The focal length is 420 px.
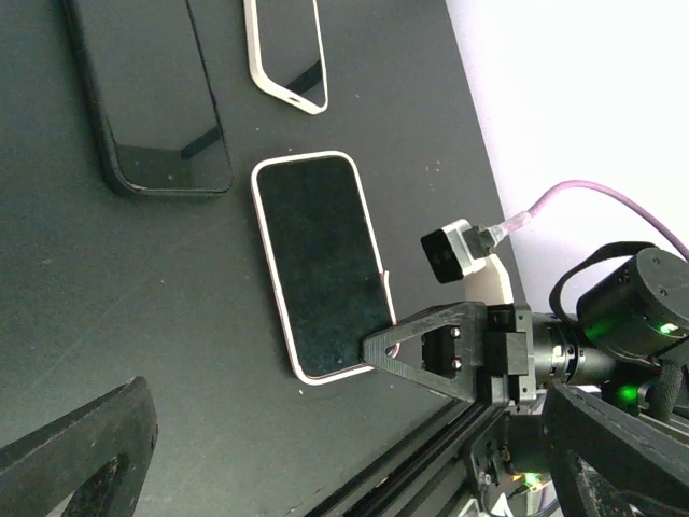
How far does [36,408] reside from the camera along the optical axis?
16.9 cm

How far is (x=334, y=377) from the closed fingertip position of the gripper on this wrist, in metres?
0.194

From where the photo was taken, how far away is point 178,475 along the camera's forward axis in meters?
0.206

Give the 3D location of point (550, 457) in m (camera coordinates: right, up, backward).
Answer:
(0.045, -0.042, -0.091)

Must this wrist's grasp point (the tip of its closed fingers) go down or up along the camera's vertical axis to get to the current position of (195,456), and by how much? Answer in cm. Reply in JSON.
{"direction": "down", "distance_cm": 6.6}

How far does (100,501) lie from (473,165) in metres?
0.644

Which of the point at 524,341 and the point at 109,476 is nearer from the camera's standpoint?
the point at 109,476

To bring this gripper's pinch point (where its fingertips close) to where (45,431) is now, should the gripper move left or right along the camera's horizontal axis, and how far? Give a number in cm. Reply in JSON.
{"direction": "left", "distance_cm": 4.9}

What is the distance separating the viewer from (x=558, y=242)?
723 mm

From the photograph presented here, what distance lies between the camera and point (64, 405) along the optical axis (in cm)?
17.7

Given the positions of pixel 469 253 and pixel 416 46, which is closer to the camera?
pixel 469 253

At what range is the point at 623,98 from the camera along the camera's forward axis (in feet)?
2.148

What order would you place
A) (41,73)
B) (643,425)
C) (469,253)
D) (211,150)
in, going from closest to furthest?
(643,425) → (41,73) → (211,150) → (469,253)

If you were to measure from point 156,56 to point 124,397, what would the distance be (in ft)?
0.724

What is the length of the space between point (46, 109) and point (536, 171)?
725mm

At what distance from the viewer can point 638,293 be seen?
10.08 inches

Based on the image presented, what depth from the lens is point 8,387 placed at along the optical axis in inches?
6.46

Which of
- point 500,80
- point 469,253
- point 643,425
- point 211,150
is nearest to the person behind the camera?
point 643,425

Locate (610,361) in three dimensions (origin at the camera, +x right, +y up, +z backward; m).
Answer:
(0.194, -0.072, -0.305)

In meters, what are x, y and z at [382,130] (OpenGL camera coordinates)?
(0.039, 0.139, -0.446)

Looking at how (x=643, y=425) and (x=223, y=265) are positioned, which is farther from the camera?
(x=223, y=265)

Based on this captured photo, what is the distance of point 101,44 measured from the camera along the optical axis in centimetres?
21.4

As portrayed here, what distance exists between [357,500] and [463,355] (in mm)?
129

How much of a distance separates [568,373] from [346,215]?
7.73 inches

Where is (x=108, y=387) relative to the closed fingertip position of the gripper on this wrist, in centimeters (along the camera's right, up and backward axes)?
(-10.9, -2.4, -9.6)

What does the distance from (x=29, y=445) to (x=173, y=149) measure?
19.7 cm

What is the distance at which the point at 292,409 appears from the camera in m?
0.271
